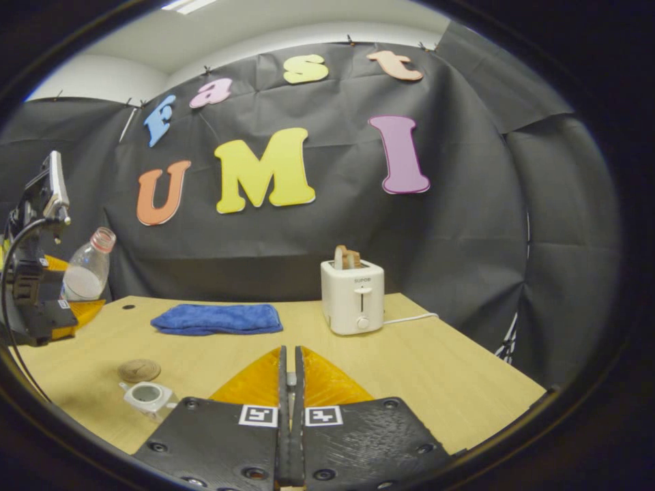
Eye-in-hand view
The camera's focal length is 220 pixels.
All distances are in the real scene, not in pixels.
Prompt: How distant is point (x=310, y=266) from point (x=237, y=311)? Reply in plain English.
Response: The segment joining point (x=237, y=311) and point (x=310, y=266) has a length of 27.6 cm.

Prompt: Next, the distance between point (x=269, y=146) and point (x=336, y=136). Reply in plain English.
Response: distance from point (x=269, y=146) to point (x=336, y=136) is roughly 24.3 cm

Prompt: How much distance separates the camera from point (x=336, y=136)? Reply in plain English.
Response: Point (x=336, y=136) sits 66.0 cm from the camera.

